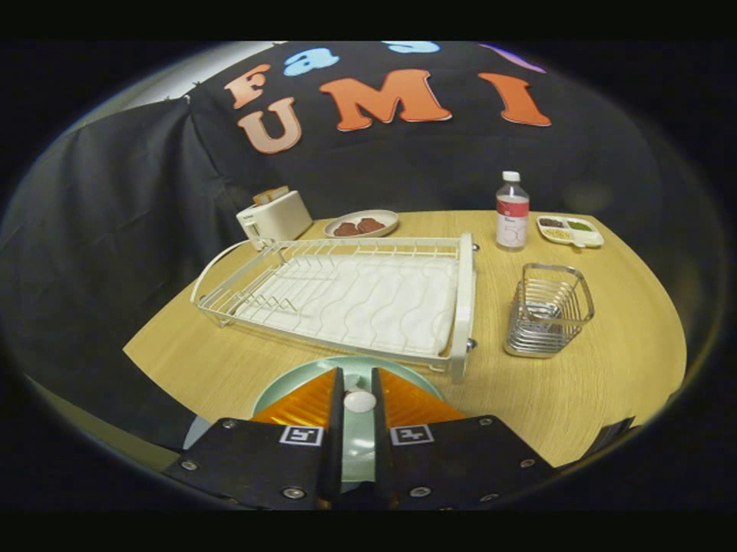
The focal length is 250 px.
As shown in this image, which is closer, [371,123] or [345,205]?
[371,123]

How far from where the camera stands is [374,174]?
0.687m

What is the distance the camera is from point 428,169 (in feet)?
2.054

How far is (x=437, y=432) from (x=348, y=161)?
769mm

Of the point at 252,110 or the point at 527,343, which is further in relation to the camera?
the point at 252,110

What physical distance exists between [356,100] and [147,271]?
103.4cm

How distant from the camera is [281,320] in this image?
0.396 m

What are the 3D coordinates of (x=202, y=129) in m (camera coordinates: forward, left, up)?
(0.714, 0.685, 0.738)

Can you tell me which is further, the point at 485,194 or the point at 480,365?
the point at 485,194

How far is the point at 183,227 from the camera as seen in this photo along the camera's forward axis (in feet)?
2.807

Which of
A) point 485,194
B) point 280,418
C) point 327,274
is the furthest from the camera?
point 485,194

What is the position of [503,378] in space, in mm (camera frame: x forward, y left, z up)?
(246, -163, -136)

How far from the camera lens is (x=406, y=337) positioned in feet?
1.028

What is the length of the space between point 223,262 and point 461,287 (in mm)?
790

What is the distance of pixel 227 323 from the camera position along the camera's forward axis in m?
0.425

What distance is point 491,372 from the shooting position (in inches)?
10.12

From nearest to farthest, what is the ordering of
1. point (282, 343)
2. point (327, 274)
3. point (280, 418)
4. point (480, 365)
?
1. point (280, 418)
2. point (480, 365)
3. point (282, 343)
4. point (327, 274)

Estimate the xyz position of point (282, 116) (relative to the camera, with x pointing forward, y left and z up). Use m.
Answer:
(0.627, 0.266, 0.601)

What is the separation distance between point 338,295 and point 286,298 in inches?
4.09

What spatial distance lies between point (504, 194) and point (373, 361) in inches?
14.76

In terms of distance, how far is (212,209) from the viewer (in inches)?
34.75

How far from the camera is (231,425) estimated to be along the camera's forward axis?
0.063 meters

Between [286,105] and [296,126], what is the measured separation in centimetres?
10.2
